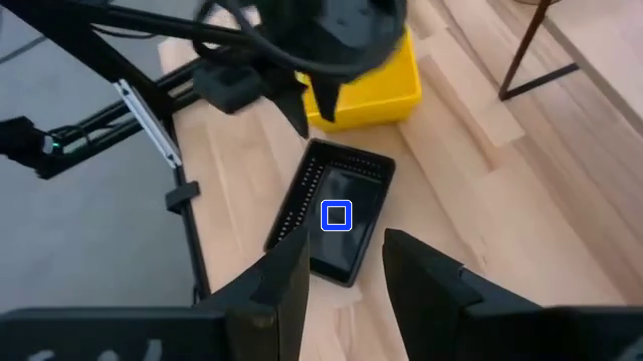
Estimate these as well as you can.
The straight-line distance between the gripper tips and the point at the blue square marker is 0.335 meters.
